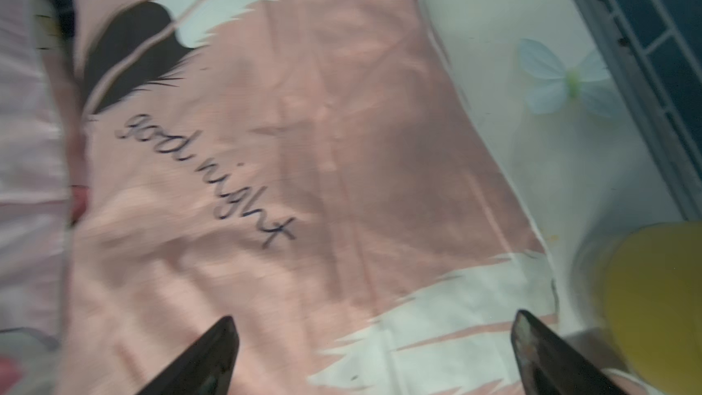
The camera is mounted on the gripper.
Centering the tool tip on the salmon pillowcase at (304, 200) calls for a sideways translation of 0.04 m to the left.
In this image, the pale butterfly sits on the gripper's right.
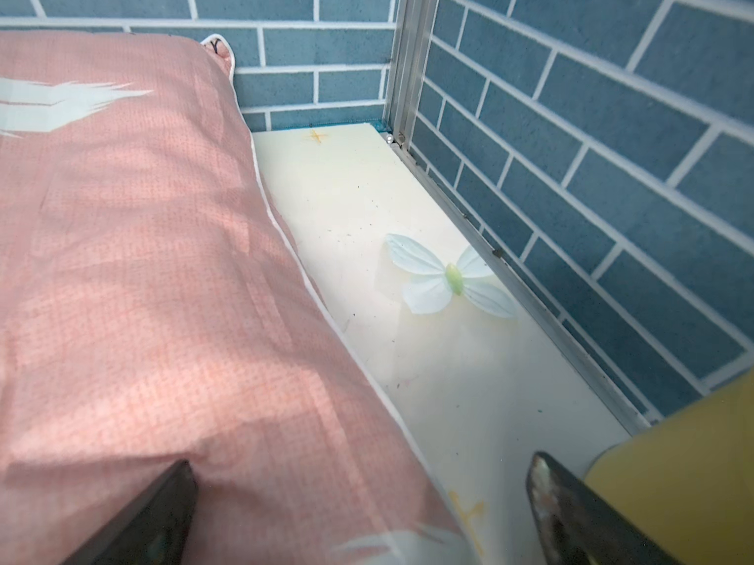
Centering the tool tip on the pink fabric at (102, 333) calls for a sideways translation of 0.08 m to the left.
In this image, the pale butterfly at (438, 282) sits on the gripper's right.
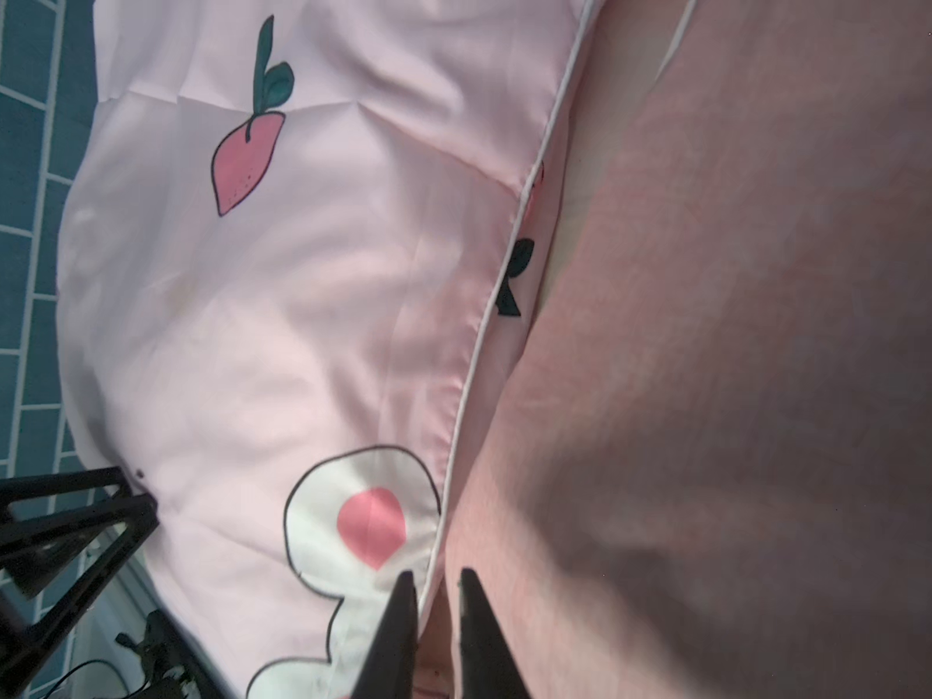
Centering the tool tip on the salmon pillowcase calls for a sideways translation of 0.04 m to the left.
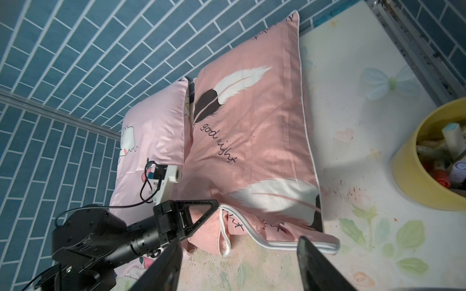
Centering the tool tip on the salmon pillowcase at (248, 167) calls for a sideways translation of 0.03 m to the right.
